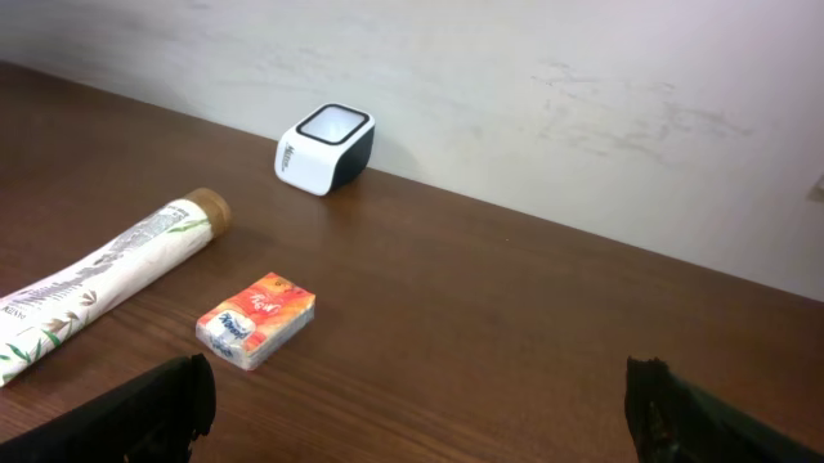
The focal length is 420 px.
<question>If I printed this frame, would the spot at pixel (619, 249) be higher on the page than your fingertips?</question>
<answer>Yes.</answer>
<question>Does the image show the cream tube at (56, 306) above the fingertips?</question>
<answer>Yes.</answer>
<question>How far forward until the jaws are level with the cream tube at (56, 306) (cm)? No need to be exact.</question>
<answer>Counting only the direction the gripper points, the cream tube at (56, 306) is ahead of the jaw tips by 15 cm.</answer>
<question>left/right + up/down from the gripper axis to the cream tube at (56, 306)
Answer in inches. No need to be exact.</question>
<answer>The in-plane displacement from the gripper axis to the cream tube at (56, 306) amounts to 9 in left and 3 in down.</answer>
